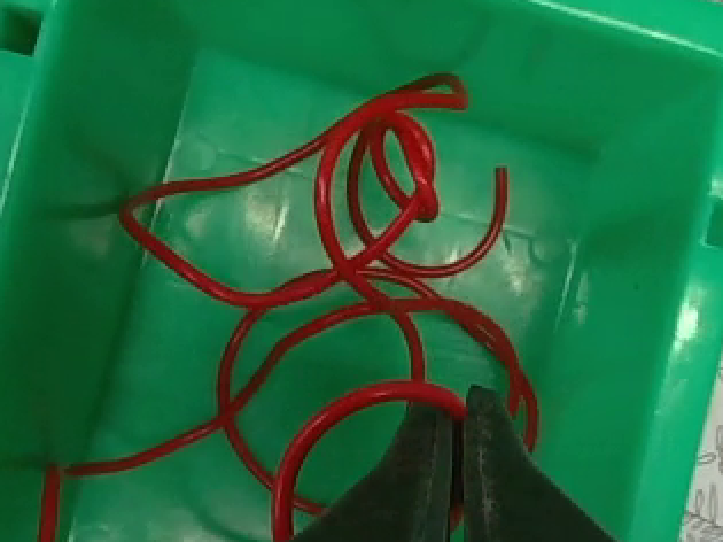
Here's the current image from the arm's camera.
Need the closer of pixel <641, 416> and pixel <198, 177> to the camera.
Pixel <641, 416>, I think.
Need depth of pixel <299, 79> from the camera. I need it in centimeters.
Estimated at 21.4 centimeters.
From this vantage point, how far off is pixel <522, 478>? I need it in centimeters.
The camera is 10.0 centimeters from pixel <522, 478>.
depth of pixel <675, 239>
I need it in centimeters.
It's roughly 14.4 centimeters from the lens.
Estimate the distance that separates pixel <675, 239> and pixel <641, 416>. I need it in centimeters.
3.0 centimeters or so.
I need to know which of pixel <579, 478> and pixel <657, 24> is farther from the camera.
Pixel <579, 478>.
